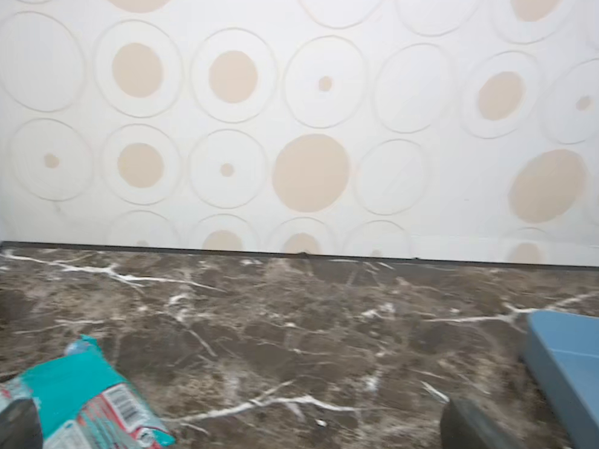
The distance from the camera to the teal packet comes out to 287mm.
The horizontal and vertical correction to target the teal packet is 98mm left and 185mm down.
